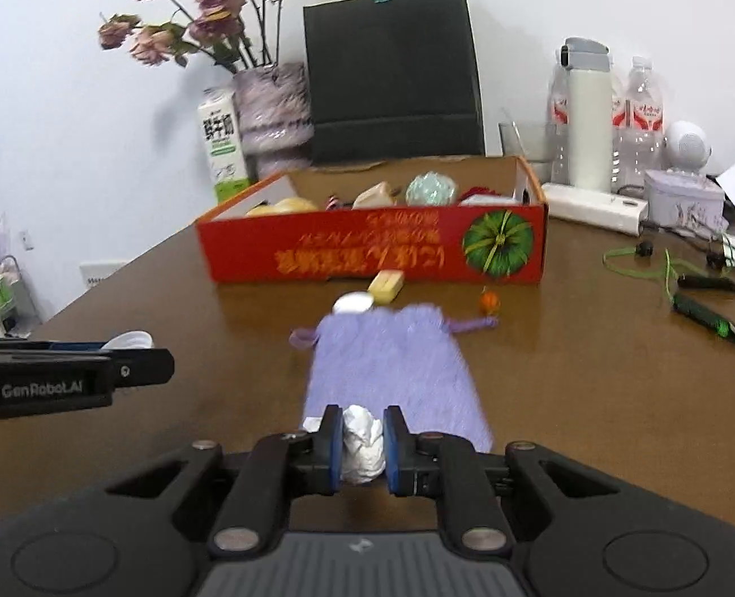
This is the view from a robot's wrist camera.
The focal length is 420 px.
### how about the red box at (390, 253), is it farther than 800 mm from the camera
No.

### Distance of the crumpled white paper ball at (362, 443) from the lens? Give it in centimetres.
Approximately 12.1 cm.

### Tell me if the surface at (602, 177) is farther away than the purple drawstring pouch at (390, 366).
Yes.

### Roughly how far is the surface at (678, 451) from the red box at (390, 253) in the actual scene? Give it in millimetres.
Approximately 266 mm.

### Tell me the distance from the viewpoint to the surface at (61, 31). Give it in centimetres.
Approximately 76.1 cm.

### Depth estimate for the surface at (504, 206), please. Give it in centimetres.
Approximately 31.2 cm.

